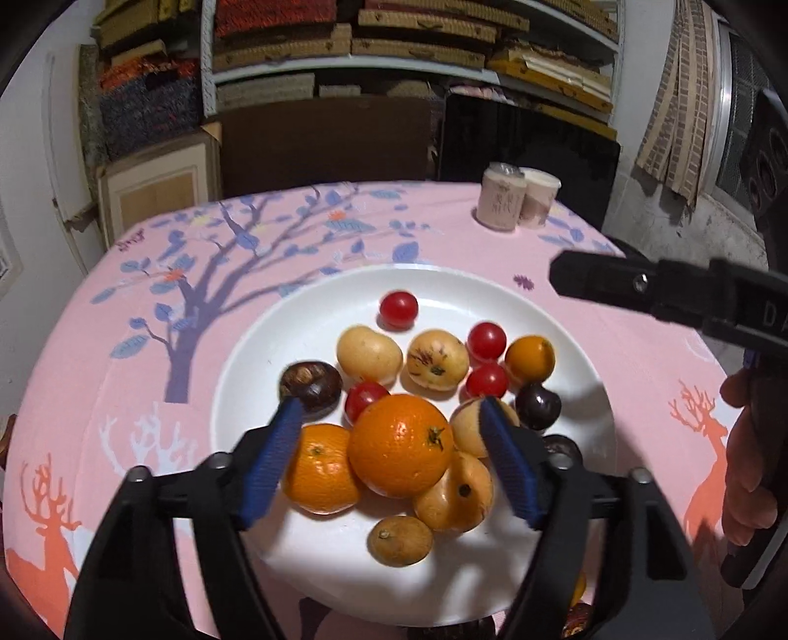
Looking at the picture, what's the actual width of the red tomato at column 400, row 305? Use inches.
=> 1.2 in.
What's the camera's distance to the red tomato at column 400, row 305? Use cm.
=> 23.1 cm.
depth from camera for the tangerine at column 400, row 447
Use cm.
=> 10.9 cm.
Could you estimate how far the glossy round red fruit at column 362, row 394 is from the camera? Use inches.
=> 6.6 in.
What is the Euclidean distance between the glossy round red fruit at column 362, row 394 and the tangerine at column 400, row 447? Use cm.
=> 6.1 cm.
